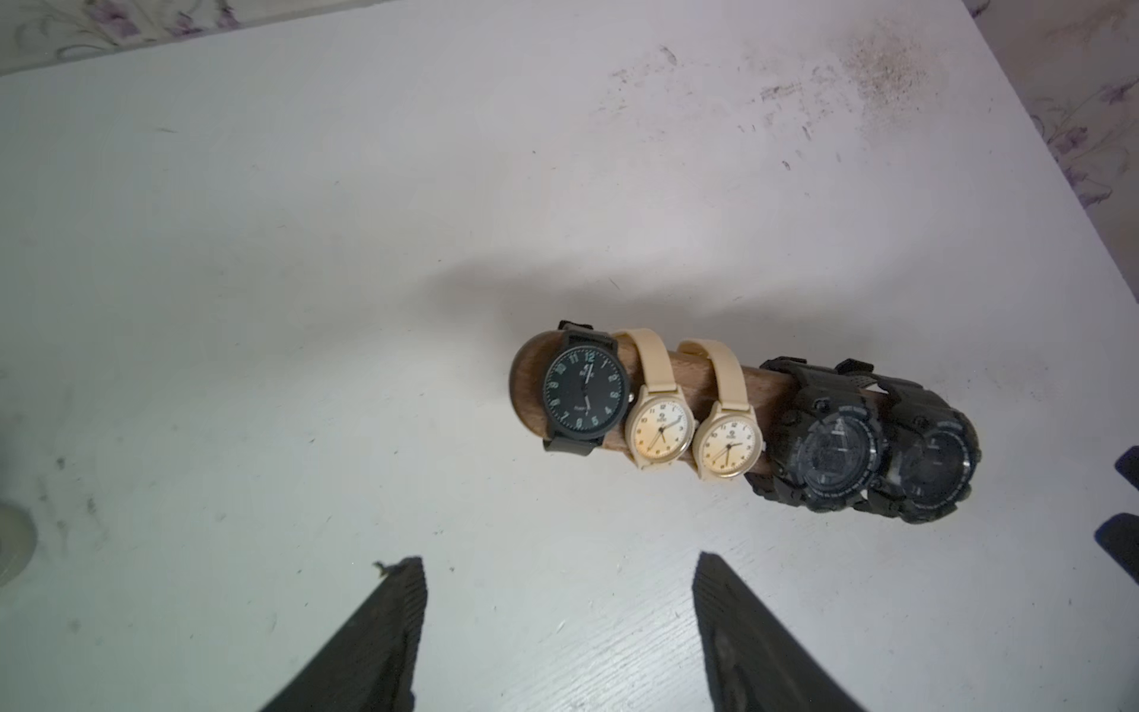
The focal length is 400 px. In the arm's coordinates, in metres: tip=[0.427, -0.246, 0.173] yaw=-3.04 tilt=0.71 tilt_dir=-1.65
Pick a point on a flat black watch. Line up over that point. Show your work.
Flat black watch: pixel (585, 394)
Going straight down, the gripper lands at: (524, 499)
Offset right in the image ~ 0.020 m
Offset up in the image ~ 0.050 m
Image right, in the arm's axes = (cos(yaw), sin(yaw)) = (cos(-3.04), sin(-3.04)) = (-0.995, -0.101)
Image up, in the arm's axes = (-sin(yaw), cos(yaw)) = (0.101, -0.995)
Move = offset right * image right + offset up * image up = 0.020 * (-0.995, -0.101) + 0.050 * (0.101, -0.995) = (-0.015, -0.052) m
New position = tip + move = (0.427, -0.246) + (-0.015, -0.052) = (0.412, -0.298) m
Distance to move = sqrt((-0.015)**2 + (-0.052)**2) = 0.054 m
Lined up before moving (within 0.02 m)? 0.054 >= 0.02, so no
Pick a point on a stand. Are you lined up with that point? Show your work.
Stand: pixel (689, 375)
Going straight down, the gripper lands at: (524, 499)
Offset right in the image ~ 0.072 m
Offset up in the image ~ 0.060 m
Image right, in the arm's axes = (cos(yaw), sin(yaw)) = (cos(-3.04), sin(-3.04)) = (-0.995, -0.101)
Image up, in the arm's axes = (-sin(yaw), cos(yaw)) = (0.101, -0.995)
Move = offset right * image right + offset up * image up = 0.072 * (-0.995, -0.101) + 0.060 * (0.101, -0.995) = (-0.066, -0.067) m
New position = tip + move = (0.427, -0.246) + (-0.066, -0.067) = (0.361, -0.313) m
Distance to move = sqrt((-0.066)**2 + (-0.067)**2) = 0.094 m
Lined up (within 0.02 m)? 0.094 >= 0.02, so no
